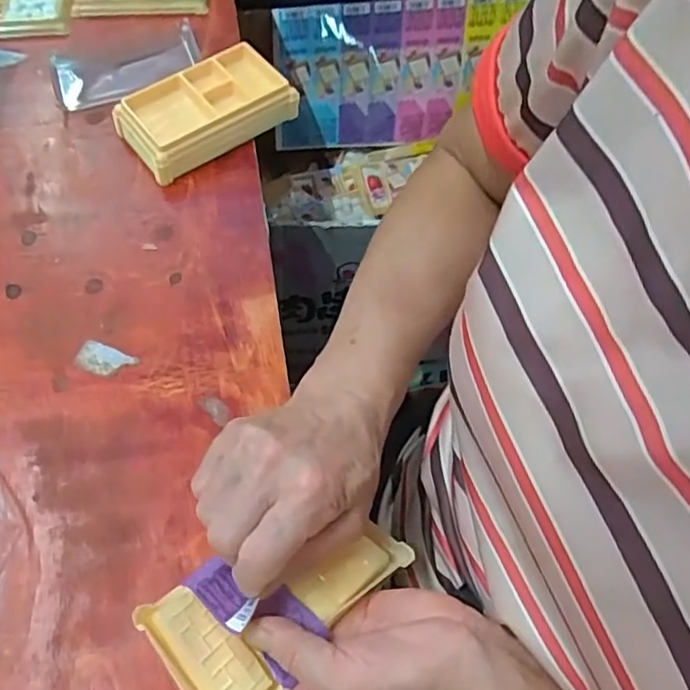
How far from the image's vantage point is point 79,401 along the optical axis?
0.372 metres

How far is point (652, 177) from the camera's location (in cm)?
21.7

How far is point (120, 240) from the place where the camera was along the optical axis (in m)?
0.448

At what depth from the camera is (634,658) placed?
19.6 centimetres

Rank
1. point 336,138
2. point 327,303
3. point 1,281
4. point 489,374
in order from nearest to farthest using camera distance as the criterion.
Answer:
point 489,374 < point 1,281 < point 327,303 < point 336,138

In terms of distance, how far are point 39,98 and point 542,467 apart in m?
0.540

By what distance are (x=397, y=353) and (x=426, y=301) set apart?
0.041 metres

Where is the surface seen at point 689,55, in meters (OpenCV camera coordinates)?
(0.102, -0.087, 0.211)

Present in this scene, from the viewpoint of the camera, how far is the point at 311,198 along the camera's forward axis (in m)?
0.819

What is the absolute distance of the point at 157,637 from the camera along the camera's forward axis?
242mm

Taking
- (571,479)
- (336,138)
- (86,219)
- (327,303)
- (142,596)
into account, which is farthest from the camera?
(336,138)

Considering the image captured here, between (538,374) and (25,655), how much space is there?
30.6 cm

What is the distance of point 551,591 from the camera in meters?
0.236

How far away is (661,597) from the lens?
0.647 ft

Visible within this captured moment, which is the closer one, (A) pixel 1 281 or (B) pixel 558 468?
(B) pixel 558 468

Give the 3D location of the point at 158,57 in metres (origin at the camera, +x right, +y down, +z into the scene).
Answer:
(-0.200, -0.300, 0.615)

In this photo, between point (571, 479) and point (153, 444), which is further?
point (153, 444)

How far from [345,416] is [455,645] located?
117 millimetres

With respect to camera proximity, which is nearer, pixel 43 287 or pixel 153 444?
pixel 153 444

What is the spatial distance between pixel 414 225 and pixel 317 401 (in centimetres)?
12.7

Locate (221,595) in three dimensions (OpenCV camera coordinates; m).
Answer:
(-0.061, 0.125, 0.269)

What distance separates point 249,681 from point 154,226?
1.134 feet

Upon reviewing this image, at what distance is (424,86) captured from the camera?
2.842 ft
